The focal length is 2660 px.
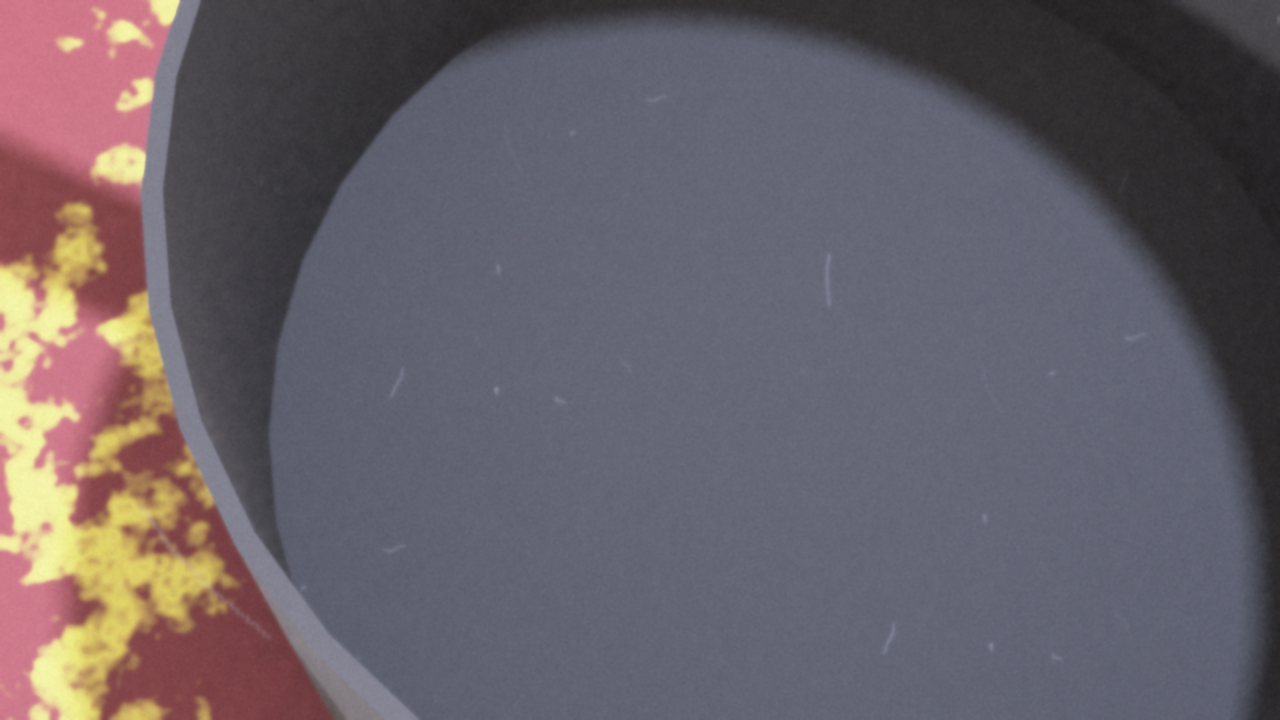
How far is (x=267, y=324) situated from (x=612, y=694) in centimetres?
8.7

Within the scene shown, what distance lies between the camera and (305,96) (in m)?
0.44

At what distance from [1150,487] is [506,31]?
0.14 meters

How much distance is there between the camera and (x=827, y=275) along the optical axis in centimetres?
48.0

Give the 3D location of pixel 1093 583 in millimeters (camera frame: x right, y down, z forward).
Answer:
(79, 39, 463)

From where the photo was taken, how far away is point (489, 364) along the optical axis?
0.47 metres

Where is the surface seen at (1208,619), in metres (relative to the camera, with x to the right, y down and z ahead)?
(0.099, 0.045, 0.462)

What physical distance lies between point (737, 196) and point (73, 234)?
0.396 ft

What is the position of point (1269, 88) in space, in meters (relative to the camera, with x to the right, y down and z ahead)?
(0.109, -0.047, 0.461)

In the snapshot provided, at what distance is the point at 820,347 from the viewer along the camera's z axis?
476mm

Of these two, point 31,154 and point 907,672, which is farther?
point 31,154

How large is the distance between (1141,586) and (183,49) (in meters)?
0.20

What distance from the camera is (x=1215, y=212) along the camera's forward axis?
48.7 cm

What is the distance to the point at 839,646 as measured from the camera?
45.8 cm

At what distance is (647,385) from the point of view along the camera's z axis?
1.550 ft

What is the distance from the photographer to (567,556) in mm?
462

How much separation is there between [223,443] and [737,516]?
113 mm

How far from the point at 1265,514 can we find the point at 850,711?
0.08 m

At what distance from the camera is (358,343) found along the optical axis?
474 mm
